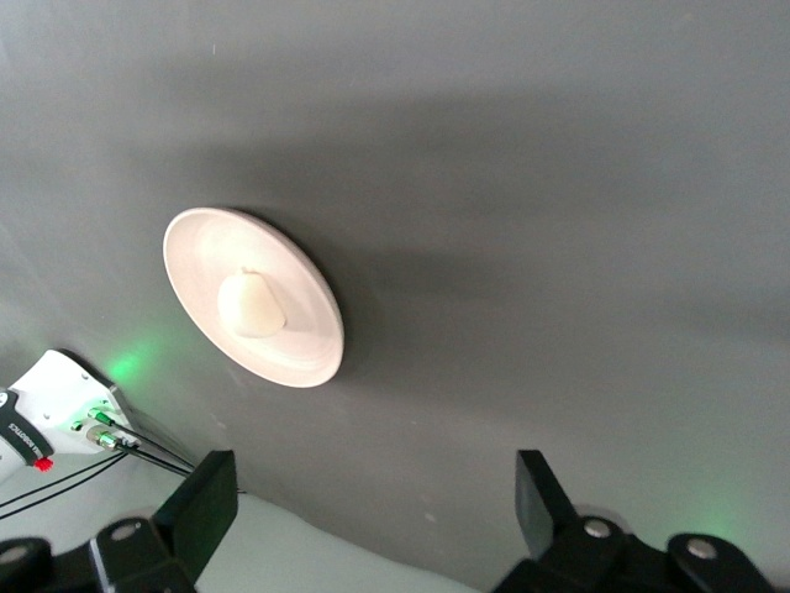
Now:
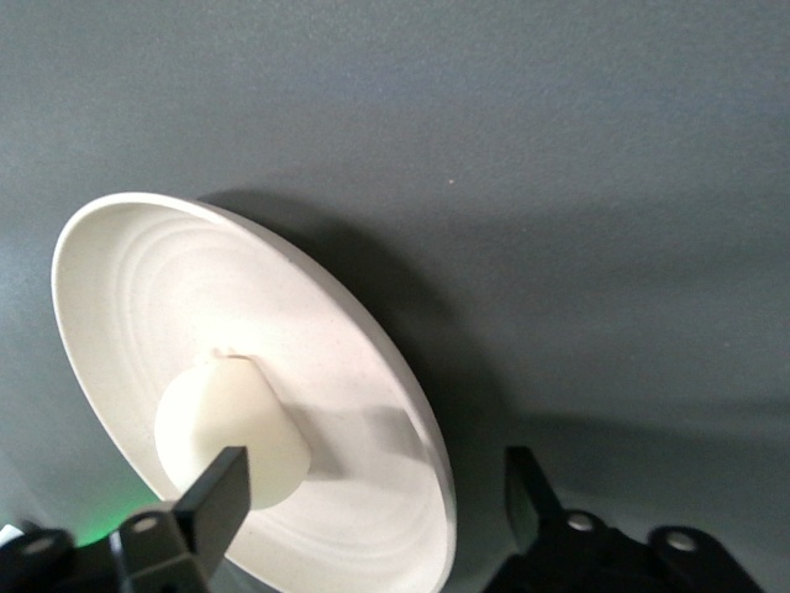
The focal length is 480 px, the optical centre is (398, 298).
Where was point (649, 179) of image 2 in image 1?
[404, 244]
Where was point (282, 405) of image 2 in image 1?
[274, 295]
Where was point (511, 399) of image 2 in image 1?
[367, 304]
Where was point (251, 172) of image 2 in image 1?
[271, 203]
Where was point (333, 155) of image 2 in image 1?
[306, 208]
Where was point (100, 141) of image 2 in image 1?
[195, 168]
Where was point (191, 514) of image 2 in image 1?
on the gripper
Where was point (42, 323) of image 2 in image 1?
[129, 232]
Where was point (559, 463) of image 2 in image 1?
[383, 329]
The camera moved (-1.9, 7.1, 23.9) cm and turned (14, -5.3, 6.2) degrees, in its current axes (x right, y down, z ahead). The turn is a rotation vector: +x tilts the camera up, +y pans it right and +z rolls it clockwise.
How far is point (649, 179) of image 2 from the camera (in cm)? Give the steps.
In image 1: (404, 244)
Lens distortion: small
Corrected for the turn = (404, 244) rotated by (-14, 5.3, -6.2) degrees = (449, 359)
Disparity in x = 449 - 649 = -200 px
Pixels from centre = 449 - 398 = 51 px
Depth = (focal length × move right - pixels from centre × move ahead) / disparity = (480 × (-1.9) - 51 × 23.9) / (-200) = (-912 - 1218.9) / (-200) = -2130.9 / (-200) = 10.7 cm
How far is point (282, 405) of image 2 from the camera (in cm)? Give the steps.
In image 1: (274, 295)
Lens distortion: small
Corrected for the turn = (274, 295) rotated by (-14, 5.3, -6.2) degrees = (324, 425)
Disparity in x = 324 - 282 = 42 px
Pixels from centre = 324 - 398 = -74 px
Depth = (focal length × move right - pixels from centre × move ahead) / disparity = (480 × (-1.9) - (-74) × 23.9) / 42 = (-912 - (-1768.6)) / 42 = 856.6 / 42 = 20.4 cm
